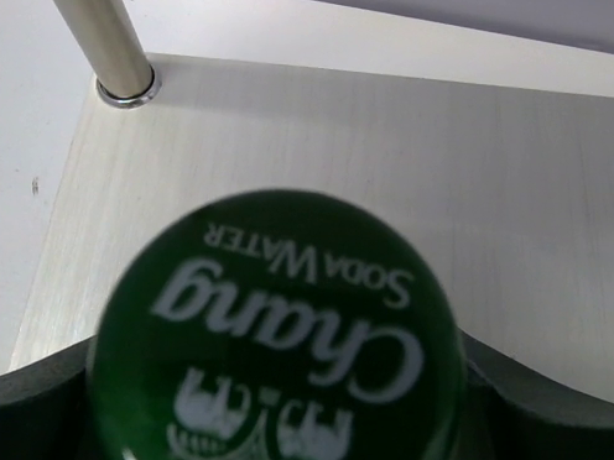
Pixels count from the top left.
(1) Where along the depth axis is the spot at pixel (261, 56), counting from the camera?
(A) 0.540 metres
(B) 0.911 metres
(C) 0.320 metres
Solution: C
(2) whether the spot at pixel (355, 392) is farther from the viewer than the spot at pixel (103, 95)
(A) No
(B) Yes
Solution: A
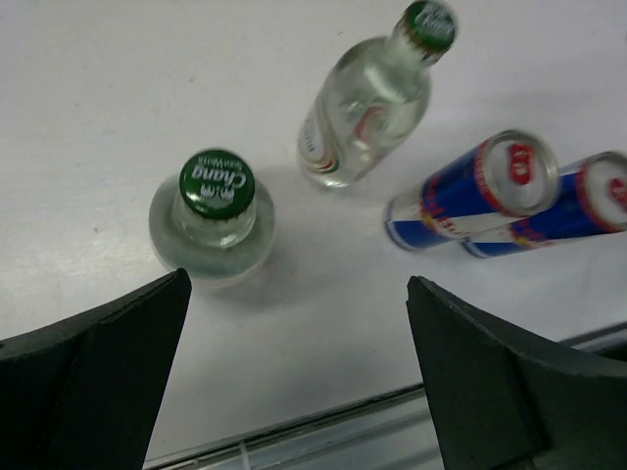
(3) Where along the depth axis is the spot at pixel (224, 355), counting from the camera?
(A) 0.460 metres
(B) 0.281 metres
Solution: B
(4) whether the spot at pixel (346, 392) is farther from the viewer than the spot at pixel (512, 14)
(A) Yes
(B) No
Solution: B
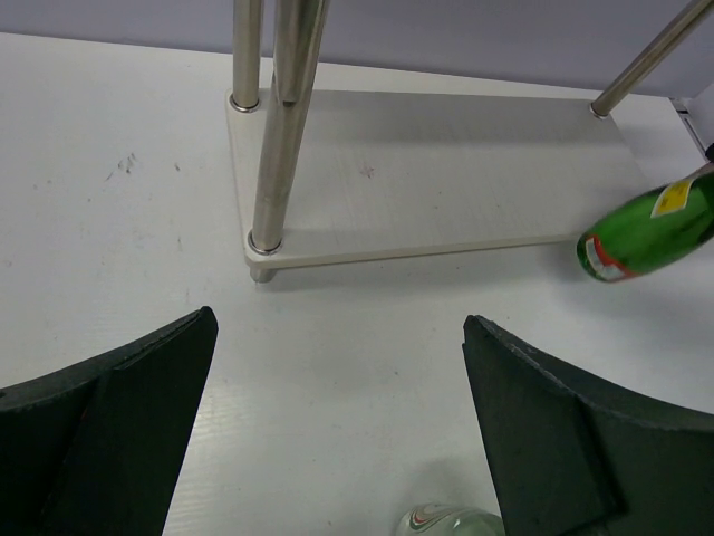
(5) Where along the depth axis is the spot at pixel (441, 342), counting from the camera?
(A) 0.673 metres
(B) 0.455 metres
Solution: B
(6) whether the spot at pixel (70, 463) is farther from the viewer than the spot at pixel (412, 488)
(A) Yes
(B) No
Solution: B
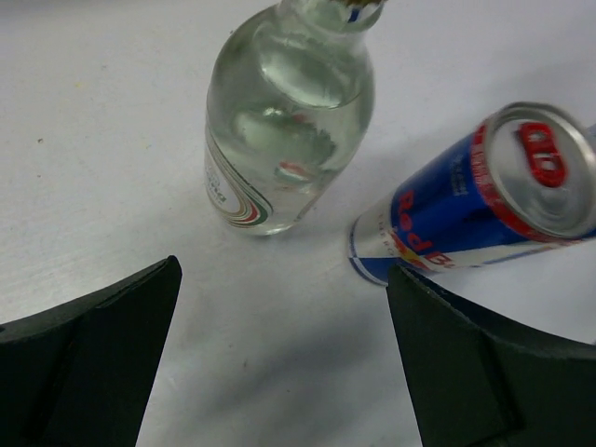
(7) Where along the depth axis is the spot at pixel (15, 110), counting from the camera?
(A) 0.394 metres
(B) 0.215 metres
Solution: B
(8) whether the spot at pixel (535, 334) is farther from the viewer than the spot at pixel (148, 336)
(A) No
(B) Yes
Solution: A
